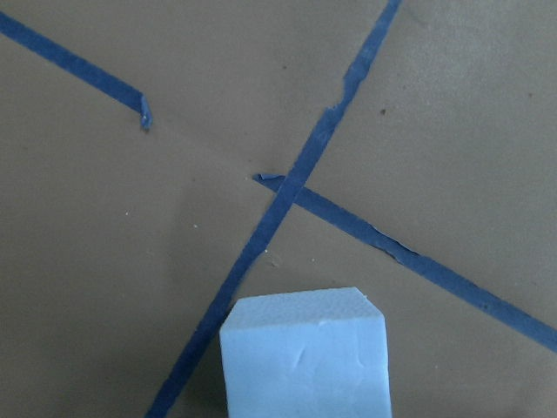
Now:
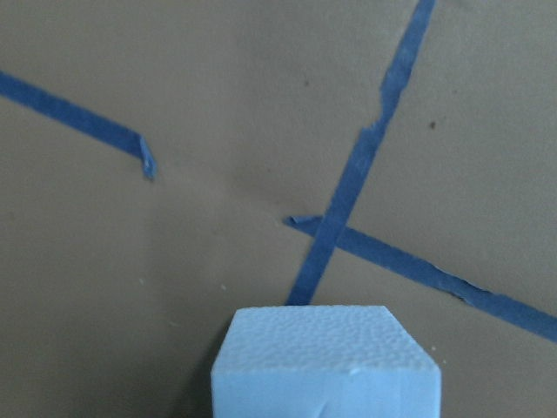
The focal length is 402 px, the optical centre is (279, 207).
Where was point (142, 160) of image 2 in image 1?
[141, 114]
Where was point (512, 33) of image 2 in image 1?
[453, 46]
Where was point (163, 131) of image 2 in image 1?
[163, 92]
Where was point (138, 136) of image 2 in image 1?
[140, 94]
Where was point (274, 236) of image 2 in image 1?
[244, 188]
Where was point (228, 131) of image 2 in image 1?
[216, 98]
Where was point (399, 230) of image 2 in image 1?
[348, 194]
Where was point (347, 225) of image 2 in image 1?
[305, 185]
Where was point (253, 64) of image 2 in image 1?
[243, 47]
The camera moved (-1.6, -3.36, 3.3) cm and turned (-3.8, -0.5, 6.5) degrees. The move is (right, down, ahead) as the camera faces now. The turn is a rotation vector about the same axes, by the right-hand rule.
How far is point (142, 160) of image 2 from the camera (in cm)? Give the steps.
Match in image 1: (141, 114)
Lens distortion: small
Corrected for the turn = (141, 114) rotated by (3.8, 0.5, -6.5) degrees = (131, 102)
Shift in y = 102 - 160 = -58 px
Pixels from centre = 102 - 207 = -105 px
Depth = (focal length * move down - pixels from centre * move ahead) / shift = (402 * (-3.36) - (-105) * 3.3) / (-58) = (-1350.72 - (-346.5)) / (-58) = -1004.22 / (-58) = 17.3 cm
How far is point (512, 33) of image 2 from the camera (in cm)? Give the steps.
Match in image 1: (453, 46)
Lens distortion: small
Corrected for the turn = (453, 46) rotated by (3.8, 0.5, -6.5) degrees = (441, -6)
Shift in x = 441 - 512 = -71 px
Pixels from centre = 441 - 279 = 162 px
Depth = (focal length * move right - pixels from centre * move ahead) / shift = (402 * (-1.6) - 162 * 3.3) / (-71) = (-643.2 - 534.6) / (-71) = -1177.8 / (-71) = 16.6 cm
